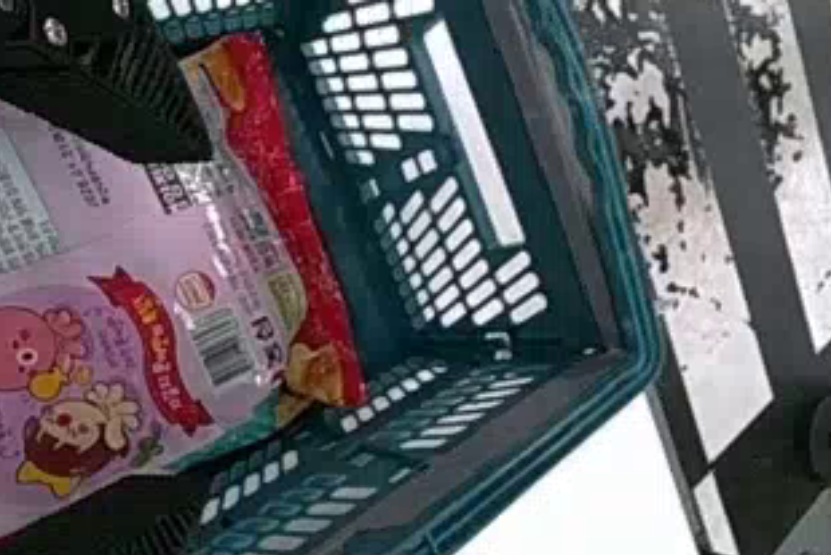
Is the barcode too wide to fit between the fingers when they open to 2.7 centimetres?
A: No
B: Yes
A

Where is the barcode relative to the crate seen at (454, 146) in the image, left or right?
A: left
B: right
A

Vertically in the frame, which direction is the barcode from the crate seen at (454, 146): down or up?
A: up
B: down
B

